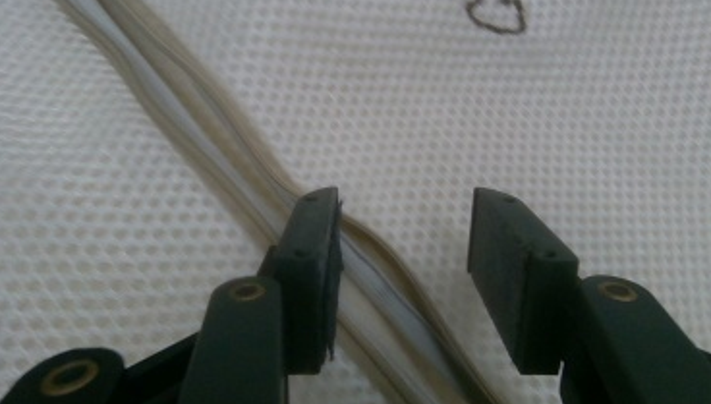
Q: Which one's further back, pixel (561,348) or pixel (103,174)?
A: pixel (103,174)
Q: I want to know how far the zipper @ (180,115) is from the camera.
A: About 5.1 in.
Q: Which one is more distant from the lens: pixel (70,296) or pixel (140,49)?
A: Looks like pixel (140,49).
Q: Depth to pixel (157,182), please.
A: I'd estimate 4.6 in.
Q: What's the camera's distance to pixel (20,115)?
A: Depth: 4.7 in.
Q: What is the direct line distance between the zipper @ (180,115) and pixel (103,174)?
A: About 1.1 in.
Q: distance from pixel (140,49) to pixel (70,296)?
A: roughly 3.1 in
